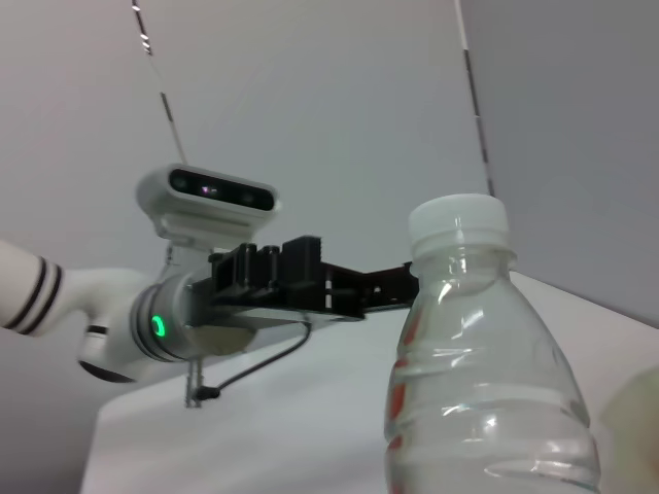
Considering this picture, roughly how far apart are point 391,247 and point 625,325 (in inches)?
12.62

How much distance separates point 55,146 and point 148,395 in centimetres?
32.6

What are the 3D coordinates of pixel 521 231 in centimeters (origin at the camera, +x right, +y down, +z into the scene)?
(25.2, -2.4, 85.2)

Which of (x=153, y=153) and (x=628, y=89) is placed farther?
(x=153, y=153)

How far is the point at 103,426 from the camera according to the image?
736mm

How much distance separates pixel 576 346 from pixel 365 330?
0.270 metres

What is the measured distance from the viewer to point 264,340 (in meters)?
0.862

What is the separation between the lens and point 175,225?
16.32 inches

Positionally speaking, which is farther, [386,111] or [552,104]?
[386,111]

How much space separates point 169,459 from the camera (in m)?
0.625

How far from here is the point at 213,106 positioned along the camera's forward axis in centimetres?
78.7

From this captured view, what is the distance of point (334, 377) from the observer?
71.3cm

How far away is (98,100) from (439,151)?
444 mm

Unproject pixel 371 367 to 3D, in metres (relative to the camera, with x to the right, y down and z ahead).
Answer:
(0.040, 0.137, 0.714)

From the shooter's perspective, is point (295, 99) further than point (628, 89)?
Yes

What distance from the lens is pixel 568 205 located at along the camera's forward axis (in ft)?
2.396

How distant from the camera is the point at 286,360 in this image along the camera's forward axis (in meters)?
0.789
